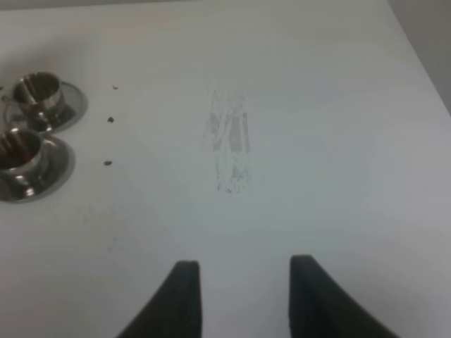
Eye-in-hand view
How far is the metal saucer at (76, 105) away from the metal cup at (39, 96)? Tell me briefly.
It comes to 4.3 cm.

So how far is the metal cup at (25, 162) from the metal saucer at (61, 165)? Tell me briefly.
It's about 3.6 cm.

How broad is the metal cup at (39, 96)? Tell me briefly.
About 6.8 cm across.

